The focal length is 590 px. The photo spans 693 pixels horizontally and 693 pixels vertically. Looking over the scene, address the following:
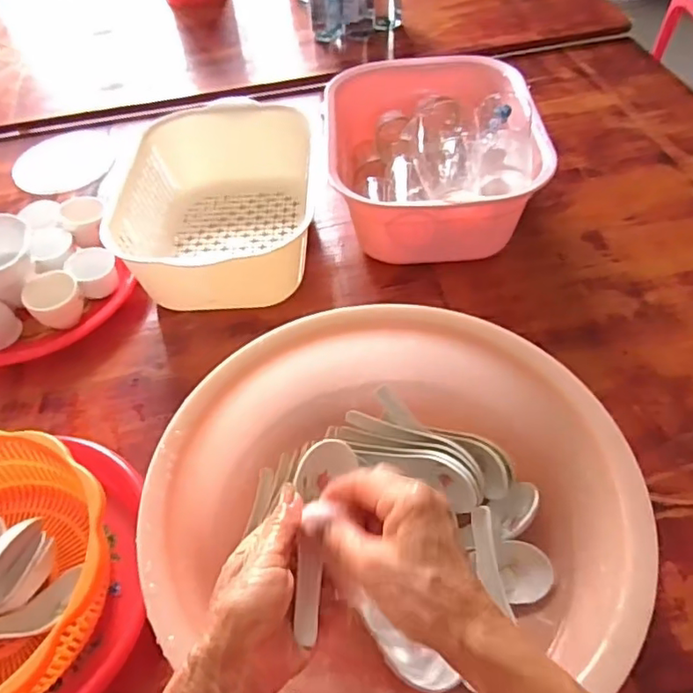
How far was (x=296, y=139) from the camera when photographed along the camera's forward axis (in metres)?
0.75

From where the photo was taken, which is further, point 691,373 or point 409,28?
point 409,28

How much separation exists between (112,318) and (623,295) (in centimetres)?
55.6

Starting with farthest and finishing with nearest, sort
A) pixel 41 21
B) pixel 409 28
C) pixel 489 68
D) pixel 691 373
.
pixel 41 21, pixel 409 28, pixel 489 68, pixel 691 373

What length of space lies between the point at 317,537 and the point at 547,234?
1.638 feet

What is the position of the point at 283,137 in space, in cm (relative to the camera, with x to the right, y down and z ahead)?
(-7.9, -26.2, 75.0)

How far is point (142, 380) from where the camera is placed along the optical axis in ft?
1.96

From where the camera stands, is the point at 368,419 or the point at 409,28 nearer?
the point at 368,419

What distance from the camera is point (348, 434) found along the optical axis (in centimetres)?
50.8

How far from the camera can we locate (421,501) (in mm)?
315

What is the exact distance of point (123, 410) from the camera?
0.58 meters

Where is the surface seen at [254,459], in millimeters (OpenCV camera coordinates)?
(-79, 96, 502)

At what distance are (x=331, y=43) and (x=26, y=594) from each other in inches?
36.64

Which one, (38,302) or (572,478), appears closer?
(572,478)

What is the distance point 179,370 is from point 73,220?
0.25 meters

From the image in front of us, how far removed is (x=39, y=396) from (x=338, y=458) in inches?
14.60

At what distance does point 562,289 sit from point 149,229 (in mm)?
483

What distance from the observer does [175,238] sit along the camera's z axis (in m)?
0.74

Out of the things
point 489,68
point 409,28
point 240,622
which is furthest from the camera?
point 409,28

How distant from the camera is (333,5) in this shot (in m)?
0.99

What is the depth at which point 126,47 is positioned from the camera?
3.768 feet

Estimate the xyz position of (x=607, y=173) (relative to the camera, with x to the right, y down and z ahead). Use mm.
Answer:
(333, -221, 777)

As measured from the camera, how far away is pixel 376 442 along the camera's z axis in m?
0.50
